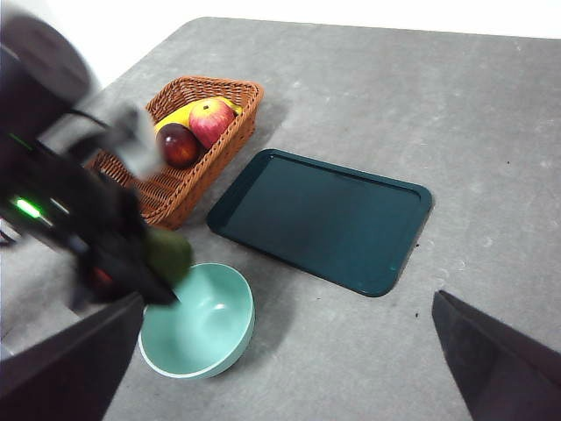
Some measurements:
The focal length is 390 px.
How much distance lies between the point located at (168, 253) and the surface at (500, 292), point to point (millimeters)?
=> In the real scene, the point located at (168, 253) and the surface at (500, 292) are separated by 326 millimetres, point to point.
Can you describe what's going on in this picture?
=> A black robotic gripper is holding a roundish green object near a bowl. A wicker basket with several pieces of fruit sits behind it, and there is an empty rectangular tray nearby. Blurry dark shapes poke in at the lower corners of the view.
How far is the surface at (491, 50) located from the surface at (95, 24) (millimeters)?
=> Between the surface at (491, 50) and the surface at (95, 24), the distance is 830 millimetres.
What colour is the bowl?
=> The bowl is a pale mint green or turquoise.
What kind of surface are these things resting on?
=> They are on a flat grey surface with a slightly mottled look.
